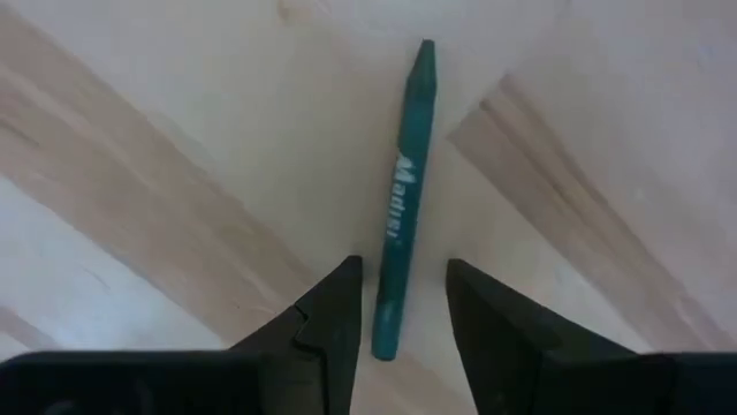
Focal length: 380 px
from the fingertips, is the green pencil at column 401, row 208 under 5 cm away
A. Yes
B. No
A
